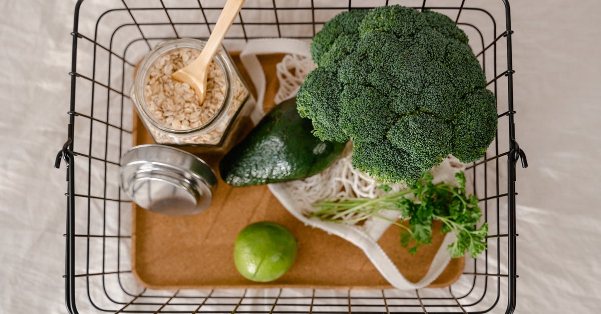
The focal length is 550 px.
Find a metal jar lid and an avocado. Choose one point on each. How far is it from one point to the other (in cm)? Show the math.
Metal jar lid: at (167, 180), depth ≈ 48.6 cm
Avocado: at (278, 150), depth ≈ 49.4 cm
Difference in the image plane ≈ 10.2 cm
Depth difference = 49.4 − 48.6 = 0.8 cm
Straight-line distance = √(difference in the image plane² + depth difference²) = √(10.2² + 0.8²) = 10.2 cm
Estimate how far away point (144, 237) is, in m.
0.543
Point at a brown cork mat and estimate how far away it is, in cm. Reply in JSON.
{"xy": [242, 207], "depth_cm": 54.1}
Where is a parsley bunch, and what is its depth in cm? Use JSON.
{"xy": [419, 214], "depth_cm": 48.6}
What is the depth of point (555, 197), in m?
0.563
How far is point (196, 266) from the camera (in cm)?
53.7
